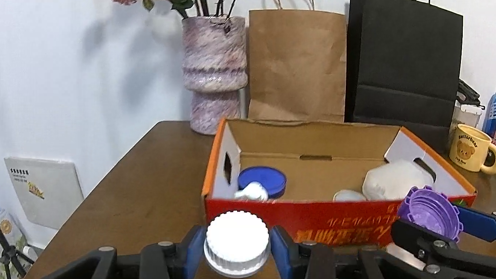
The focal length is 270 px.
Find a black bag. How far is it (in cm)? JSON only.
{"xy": [403, 43], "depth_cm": 42.5}
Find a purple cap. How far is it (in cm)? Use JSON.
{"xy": [427, 208], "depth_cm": 16.1}
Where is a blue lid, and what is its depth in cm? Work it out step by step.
Pixel: (269, 177)
Endpoints: (239, 174), (285, 186)
Apparent span = √((285 − 239)² + (186 − 174)²) = 48 px
True span ≈ 6.7 cm
Depth = focal length × true span ÷ apparent span = 270 × 6.7 ÷ 48 = 37.7 cm
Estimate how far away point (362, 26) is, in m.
0.43
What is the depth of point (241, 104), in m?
0.62
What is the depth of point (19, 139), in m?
0.76
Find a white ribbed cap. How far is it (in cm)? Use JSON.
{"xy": [236, 248], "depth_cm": 13.5}
